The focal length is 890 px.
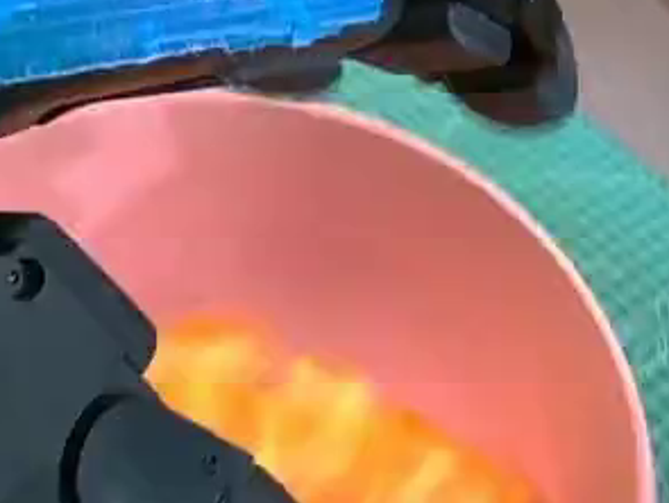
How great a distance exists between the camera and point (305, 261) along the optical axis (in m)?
0.289

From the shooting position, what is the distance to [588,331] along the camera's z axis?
0.236m

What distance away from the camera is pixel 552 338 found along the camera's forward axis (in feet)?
0.808

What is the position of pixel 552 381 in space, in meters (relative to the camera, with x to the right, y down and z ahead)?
(0.060, 0.035, 0.245)

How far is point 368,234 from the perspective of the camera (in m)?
0.282

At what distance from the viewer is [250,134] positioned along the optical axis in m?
0.277

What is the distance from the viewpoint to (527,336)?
0.833ft

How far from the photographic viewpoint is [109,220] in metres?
0.270

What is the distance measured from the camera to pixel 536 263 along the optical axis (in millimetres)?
251

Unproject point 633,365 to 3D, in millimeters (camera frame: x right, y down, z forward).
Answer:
(115, 44, 340)

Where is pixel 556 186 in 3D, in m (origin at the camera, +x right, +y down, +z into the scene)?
(0.103, -0.030, 0.404)

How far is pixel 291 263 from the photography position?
289mm
